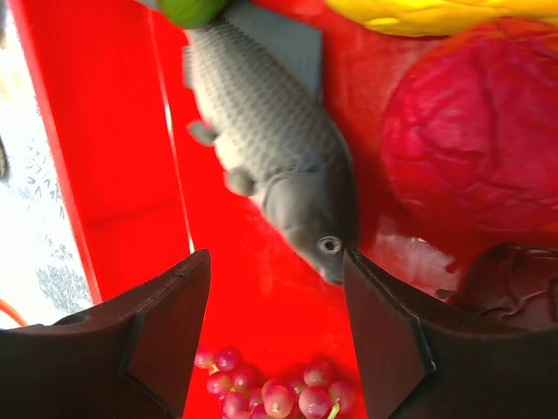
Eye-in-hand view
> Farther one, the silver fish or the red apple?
silver fish
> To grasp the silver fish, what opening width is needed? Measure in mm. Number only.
60
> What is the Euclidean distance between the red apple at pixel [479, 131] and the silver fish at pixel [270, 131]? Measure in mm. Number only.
88
